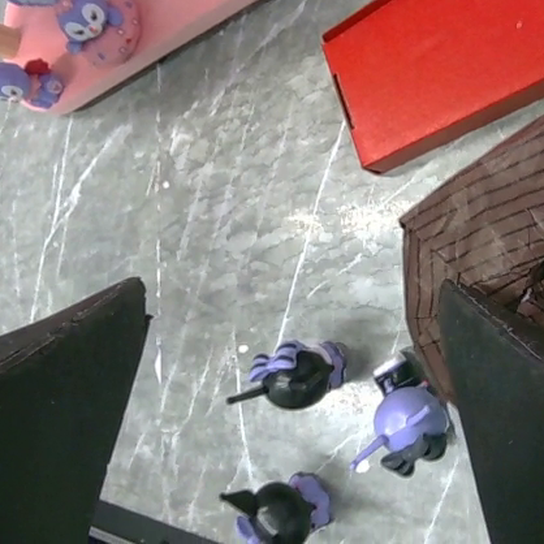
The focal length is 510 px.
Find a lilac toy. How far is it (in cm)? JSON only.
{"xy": [413, 423], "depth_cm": 23.6}
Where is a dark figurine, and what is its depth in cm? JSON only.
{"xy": [297, 375], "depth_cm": 26.0}
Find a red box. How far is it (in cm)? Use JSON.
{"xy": [500, 24], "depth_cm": 23.9}
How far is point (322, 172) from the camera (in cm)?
31.9
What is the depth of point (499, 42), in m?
0.239
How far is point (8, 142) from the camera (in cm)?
53.8
